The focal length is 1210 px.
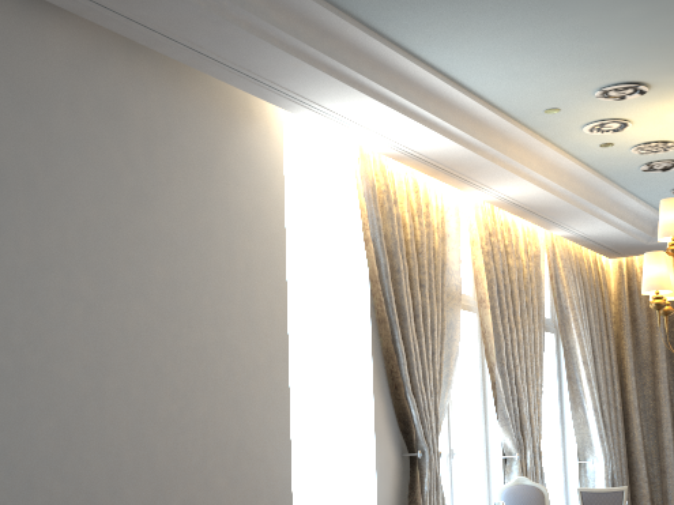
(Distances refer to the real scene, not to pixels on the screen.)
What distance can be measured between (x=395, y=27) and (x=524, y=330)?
5.62 metres

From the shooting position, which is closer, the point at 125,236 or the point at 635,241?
the point at 125,236

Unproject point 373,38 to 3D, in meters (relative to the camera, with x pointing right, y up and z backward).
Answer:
(0.25, 1.49, -8.56)

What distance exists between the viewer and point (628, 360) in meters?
15.9

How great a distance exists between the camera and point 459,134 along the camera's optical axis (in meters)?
10.4

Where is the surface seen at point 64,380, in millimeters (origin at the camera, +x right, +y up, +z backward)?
(-1638, -769, -7150)

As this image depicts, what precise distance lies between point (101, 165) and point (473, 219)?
5.74m

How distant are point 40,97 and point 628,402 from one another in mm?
10559

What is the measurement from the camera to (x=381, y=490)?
1045 centimetres

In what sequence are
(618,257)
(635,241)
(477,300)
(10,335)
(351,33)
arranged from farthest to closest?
1. (618,257)
2. (635,241)
3. (477,300)
4. (351,33)
5. (10,335)

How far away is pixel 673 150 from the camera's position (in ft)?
39.4

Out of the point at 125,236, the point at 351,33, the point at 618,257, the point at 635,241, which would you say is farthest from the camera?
the point at 618,257

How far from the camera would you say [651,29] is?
8771mm

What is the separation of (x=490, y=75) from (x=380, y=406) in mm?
3030

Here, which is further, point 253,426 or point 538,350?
point 538,350

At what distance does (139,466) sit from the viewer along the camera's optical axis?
7657 mm

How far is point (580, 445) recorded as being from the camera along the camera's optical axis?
14876 millimetres

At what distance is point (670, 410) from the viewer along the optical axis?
15.5 m

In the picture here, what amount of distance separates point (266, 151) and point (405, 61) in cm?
130

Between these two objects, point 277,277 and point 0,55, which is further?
point 277,277

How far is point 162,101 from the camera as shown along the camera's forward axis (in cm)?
837

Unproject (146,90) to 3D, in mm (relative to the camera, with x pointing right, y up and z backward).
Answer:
(-1302, 1104, -8223)

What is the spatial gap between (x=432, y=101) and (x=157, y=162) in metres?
2.62
